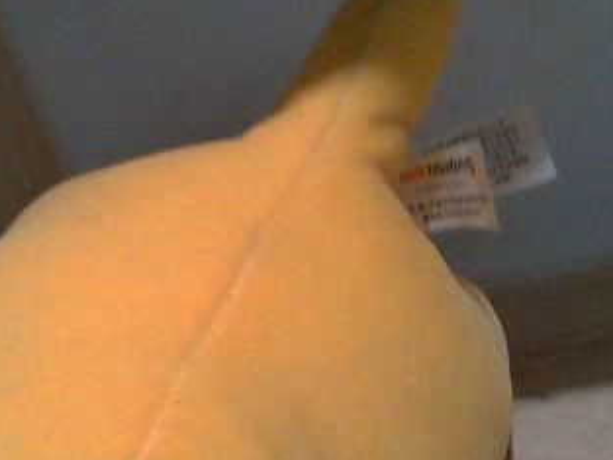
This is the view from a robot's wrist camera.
1. Which is further into the scene, the spot at pixel 400,235 or the spot at pixel 28,427?
(A) the spot at pixel 400,235
(B) the spot at pixel 28,427
(A)
2. For the spot at pixel 353,69 and the orange-yellow plush toy at 232,414, which is farther from the camera?
(A) the spot at pixel 353,69
(B) the orange-yellow plush toy at 232,414
(A)
3. Going by depth from the camera, is the spot at pixel 106,439 the nearer one relative to the spot at pixel 237,204?
(A) No
(B) Yes
(B)
4. Which is at a greater distance from the camera, the spot at pixel 377,288 or the spot at pixel 149,457?
(A) the spot at pixel 377,288
(B) the spot at pixel 149,457
(A)
5. Roughly how far is the spot at pixel 237,204 from the orange-yellow plush toy at 232,414 in the actual scene?
(A) 37 millimeters
(B) 25 millimeters
(C) 55 millimeters
(D) 82 millimeters
(C)
